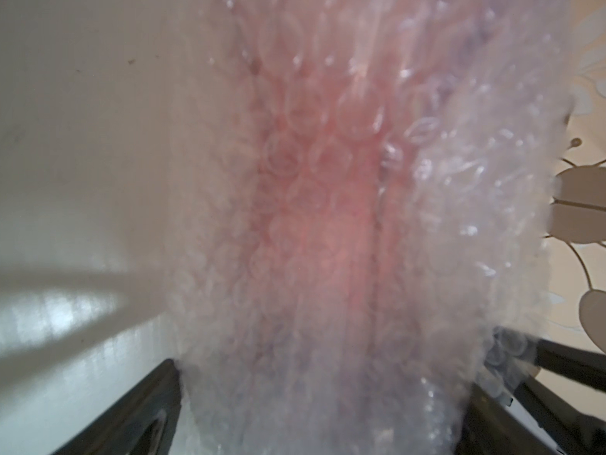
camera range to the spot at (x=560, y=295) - 0.559 meters
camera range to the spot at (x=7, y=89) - 0.069 meters
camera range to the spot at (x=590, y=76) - 0.486 meters
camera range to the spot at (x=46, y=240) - 0.082 meters
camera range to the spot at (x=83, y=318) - 0.094 meters
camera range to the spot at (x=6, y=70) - 0.069 meters
